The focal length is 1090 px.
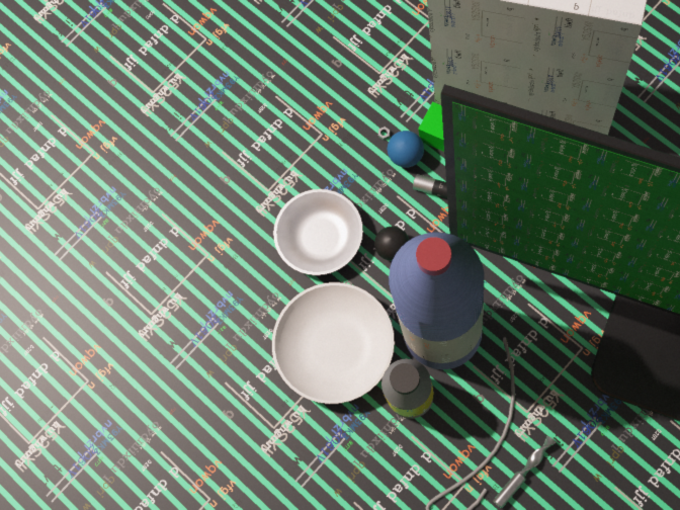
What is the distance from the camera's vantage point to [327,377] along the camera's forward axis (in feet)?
4.000

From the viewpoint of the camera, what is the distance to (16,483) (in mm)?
1231

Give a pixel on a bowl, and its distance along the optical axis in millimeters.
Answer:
(318,232), 1268 millimeters

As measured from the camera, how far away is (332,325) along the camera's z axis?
1235 millimetres

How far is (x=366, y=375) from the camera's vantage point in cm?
120.6

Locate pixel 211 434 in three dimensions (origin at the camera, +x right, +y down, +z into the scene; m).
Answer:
(-0.143, 0.200, 1.221)

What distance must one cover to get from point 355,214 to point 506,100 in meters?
0.213

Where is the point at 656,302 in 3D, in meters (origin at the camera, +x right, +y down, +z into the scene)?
(0.313, 0.047, 1.070)

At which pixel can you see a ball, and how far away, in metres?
(390, 242), 1.218 metres

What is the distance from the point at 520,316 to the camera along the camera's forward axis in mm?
1217

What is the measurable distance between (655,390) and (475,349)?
0.650 feet

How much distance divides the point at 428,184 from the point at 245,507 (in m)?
0.416

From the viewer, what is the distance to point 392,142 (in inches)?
49.36

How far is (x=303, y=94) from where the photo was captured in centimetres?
132.4

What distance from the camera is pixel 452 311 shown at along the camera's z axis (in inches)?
38.52

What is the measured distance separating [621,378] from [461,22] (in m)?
0.422
